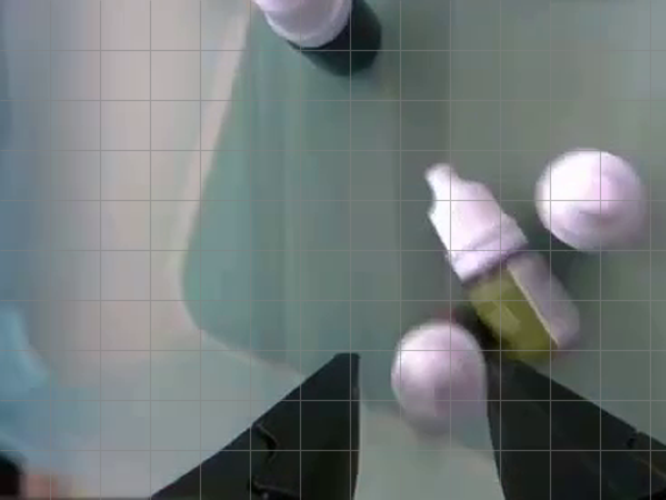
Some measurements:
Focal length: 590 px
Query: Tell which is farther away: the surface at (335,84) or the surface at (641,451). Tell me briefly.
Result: The surface at (335,84) is the farther one.
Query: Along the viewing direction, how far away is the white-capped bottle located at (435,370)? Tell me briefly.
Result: About 4.4 inches from the camera.
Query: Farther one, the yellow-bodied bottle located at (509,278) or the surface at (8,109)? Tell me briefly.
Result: Probably the surface at (8,109).
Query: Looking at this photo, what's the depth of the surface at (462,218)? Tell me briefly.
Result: It's about 4.9 inches away.
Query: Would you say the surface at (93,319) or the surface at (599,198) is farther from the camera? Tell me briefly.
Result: I'd go with the surface at (93,319).
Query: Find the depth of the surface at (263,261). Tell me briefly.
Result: Depth: 6.4 inches.
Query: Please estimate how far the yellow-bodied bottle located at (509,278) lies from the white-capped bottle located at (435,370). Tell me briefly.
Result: It comes to 1.1 inches.
